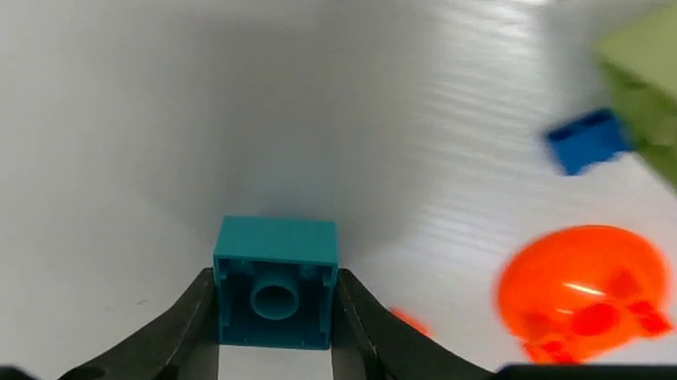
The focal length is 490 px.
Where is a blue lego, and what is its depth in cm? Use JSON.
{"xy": [586, 140], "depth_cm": 11.8}
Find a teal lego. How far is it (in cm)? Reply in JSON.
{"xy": [274, 243], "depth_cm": 13.0}
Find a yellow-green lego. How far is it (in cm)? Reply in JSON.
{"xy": [646, 76], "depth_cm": 9.0}
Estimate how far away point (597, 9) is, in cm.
10.9
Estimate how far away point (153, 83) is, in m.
0.134
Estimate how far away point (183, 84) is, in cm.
13.3
